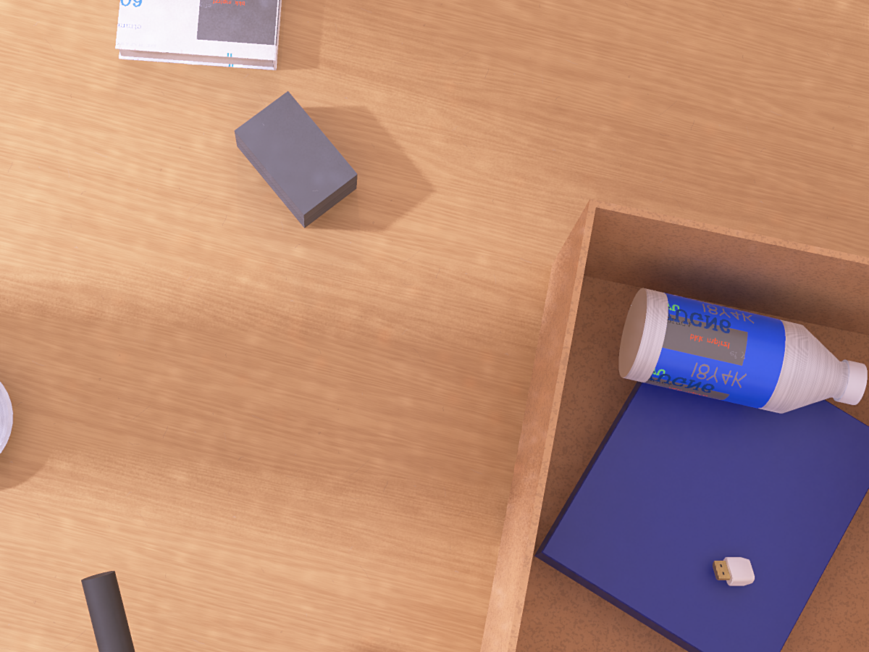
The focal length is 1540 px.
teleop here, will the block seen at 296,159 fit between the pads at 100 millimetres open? yes
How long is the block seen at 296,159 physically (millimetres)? roughly 87 millimetres
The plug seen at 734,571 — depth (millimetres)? roughly 1069 millimetres
